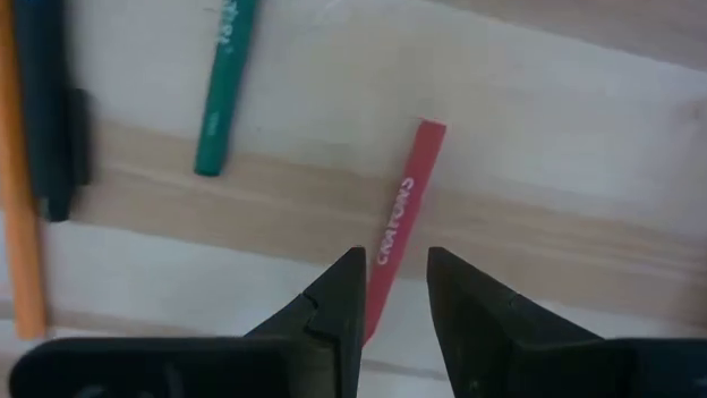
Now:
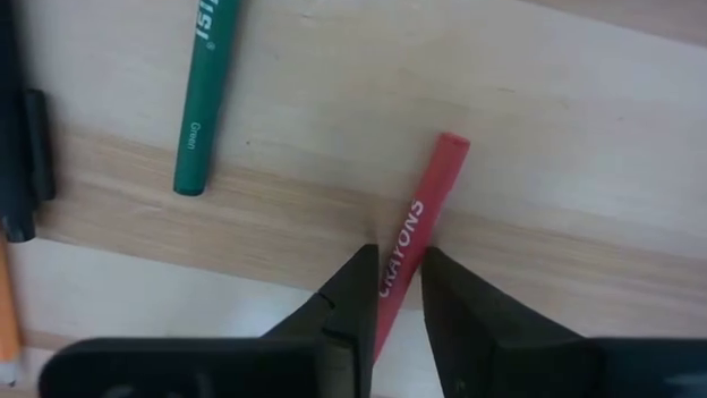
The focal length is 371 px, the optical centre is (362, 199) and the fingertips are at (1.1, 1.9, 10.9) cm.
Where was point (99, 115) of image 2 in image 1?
[131, 111]
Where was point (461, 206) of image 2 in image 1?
[444, 183]
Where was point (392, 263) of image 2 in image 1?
[388, 233]
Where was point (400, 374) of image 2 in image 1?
[399, 340]
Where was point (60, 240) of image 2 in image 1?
[90, 222]
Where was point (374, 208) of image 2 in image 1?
[368, 186]
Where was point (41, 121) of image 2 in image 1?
[81, 117]
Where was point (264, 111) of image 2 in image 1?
[273, 104]
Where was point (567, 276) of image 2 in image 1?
[540, 244]
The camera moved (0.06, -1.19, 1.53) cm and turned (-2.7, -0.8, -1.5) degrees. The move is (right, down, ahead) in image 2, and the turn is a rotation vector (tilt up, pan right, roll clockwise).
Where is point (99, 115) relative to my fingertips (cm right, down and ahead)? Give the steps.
Same point in image 1: (131, 111)
Lens distortion: small
With the camera's turn undone = (131, 111) rotated by (2.7, 0.8, 1.5) degrees = (138, 87)
Disparity in x = 138 − 99 = 39 px
Pixels from centre = 138 − 362 = -224 px
Depth = (focal length × move right − pixels from centre × move ahead) / disparity = (371 × 0.06 − (-224) × 1.53) / 39 = (22.26 − (-342.72)) / 39 = 364.98 / 39 = 9.4 cm
Right of the camera = (x − centre x) × depth / focal length = (99 − 362) × 9.4 / 371 = -6.7 cm
Down from the camera = (y − centre y) × depth / focal length = (115 − 199) × 9.4 / 371 = -2.1 cm
From the fingertips = (right, down, depth) − fingertips = (-6.7, -2.1, 9.4) − (1.1, 1.9, 10.9) = (-7.8, -4.0, -1.5) cm
Between the fingers? no
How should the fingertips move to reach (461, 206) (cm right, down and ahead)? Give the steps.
Same point in image 1: (444, 183)
Lens distortion: small
With the camera's turn undone = (444, 183) rotated by (2.7, 0.8, 1.5) degrees = (450, 168)
Disparity in y = 168 − 206 = -38 px
Pixels from centre = 168 − 199 = -31 px
Depth = (focal length × move down − pixels from centre × move ahead) / disparity = (371 × (-1.19) − (-31) × 1.53) / (-38) = (-441.49 − (-47.43)) / (-38) = -394.06 / (-38) = 10.4 cm
Right of the camera = (x − centre x) × depth / focal length = (461 − 362) × 10.4 / 371 = 2.8 cm
Down from the camera = (y − centre y) × depth / focal length = (206 − 199) × 10.4 / 371 = 0.2 cm
From the fingertips = (right, down, depth) − fingertips = (2.8, 0.2, 10.4) − (1.1, 1.9, 10.9) = (1.7, -1.7, -0.5) cm
Between the fingers? maybe
